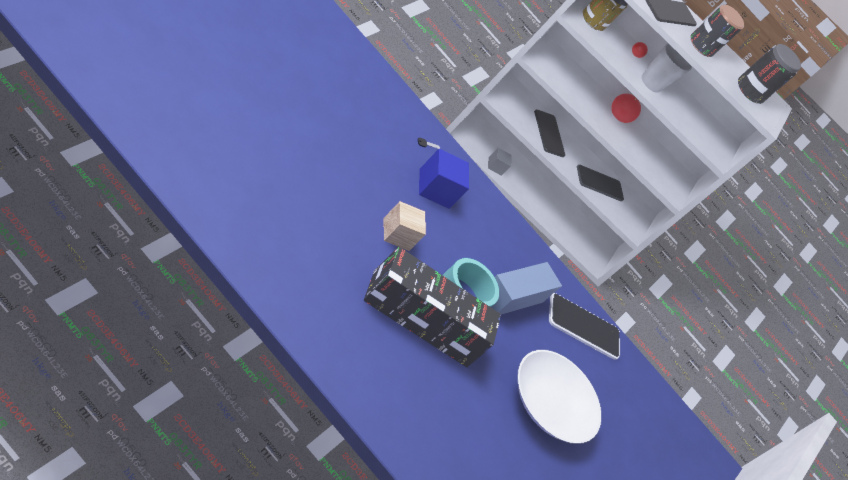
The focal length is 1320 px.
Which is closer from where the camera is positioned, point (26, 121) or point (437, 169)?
point (437, 169)

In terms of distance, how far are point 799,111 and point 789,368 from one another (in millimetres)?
1349

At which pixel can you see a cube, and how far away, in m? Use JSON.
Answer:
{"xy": [444, 178], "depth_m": 2.243}

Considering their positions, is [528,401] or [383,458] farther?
[528,401]

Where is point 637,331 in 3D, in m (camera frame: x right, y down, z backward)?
(0.566, 0.242, -3.485)

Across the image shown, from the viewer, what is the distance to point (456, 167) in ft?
7.461

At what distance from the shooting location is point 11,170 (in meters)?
2.607

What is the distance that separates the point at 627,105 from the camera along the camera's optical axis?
10.884 feet

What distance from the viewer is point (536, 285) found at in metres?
2.229

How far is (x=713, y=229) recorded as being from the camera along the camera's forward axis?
3998 millimetres

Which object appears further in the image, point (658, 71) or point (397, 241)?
point (658, 71)

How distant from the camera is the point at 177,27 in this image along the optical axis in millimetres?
2166

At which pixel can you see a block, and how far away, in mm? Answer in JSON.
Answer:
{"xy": [404, 226], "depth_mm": 2131}

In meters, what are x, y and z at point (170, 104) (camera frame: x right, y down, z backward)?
(-0.396, -0.212, -2.054)

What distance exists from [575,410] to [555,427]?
0.063m

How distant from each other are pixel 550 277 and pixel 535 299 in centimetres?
4.7

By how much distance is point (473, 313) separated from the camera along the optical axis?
6.779ft

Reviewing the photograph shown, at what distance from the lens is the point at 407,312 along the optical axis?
204.6cm

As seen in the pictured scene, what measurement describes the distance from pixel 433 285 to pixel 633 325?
1.547 meters
